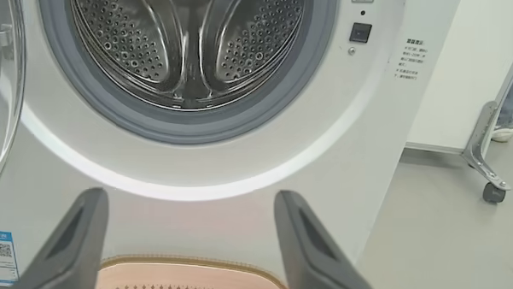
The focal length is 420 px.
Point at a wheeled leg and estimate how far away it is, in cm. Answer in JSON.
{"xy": [495, 189], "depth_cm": 109.7}
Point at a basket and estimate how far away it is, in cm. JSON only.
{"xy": [166, 287], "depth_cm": 58.0}
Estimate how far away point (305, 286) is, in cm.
8.1
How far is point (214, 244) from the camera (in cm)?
59.1
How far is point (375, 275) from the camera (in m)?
0.80
